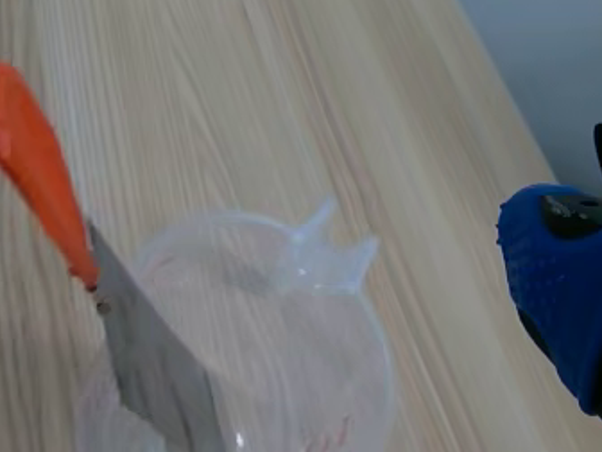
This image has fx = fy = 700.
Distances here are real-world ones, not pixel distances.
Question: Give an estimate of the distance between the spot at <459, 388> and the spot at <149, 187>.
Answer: around 19.1 cm

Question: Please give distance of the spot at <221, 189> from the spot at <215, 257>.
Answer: around 10.7 cm

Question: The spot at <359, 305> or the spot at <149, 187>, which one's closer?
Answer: the spot at <359, 305>

